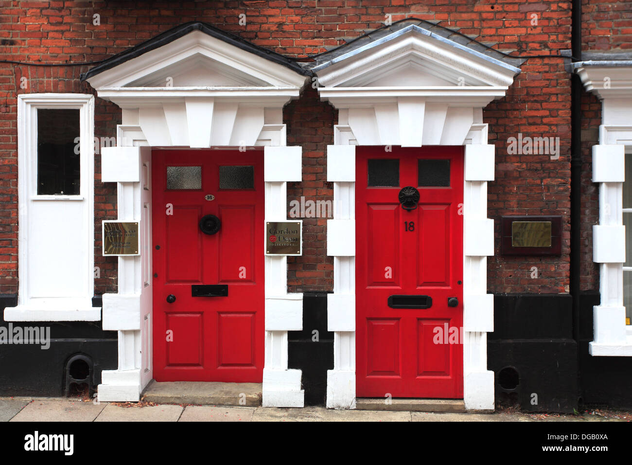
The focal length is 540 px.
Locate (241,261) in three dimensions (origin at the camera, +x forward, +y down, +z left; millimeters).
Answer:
(6043, 322, 825)

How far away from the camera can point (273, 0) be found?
579 centimetres

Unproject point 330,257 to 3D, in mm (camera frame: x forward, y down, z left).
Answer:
(5777, 266, -158)

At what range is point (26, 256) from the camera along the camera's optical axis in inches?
232

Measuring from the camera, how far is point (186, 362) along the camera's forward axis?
19.9 ft

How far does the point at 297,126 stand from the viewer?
5770 mm

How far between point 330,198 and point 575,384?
3.23m

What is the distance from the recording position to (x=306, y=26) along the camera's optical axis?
5777 millimetres

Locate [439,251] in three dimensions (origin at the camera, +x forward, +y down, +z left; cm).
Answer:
(581, 20, -132)

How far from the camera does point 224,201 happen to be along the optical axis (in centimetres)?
602

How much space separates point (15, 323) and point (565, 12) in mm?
6715

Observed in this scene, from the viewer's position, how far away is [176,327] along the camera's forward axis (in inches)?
239

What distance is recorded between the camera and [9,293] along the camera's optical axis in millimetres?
5863

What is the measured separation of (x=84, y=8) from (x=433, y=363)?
17.5 feet

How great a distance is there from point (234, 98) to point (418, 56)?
75.7 inches

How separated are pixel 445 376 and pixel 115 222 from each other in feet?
12.7

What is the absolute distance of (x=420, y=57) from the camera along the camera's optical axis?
5.54 meters

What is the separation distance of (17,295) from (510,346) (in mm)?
5294
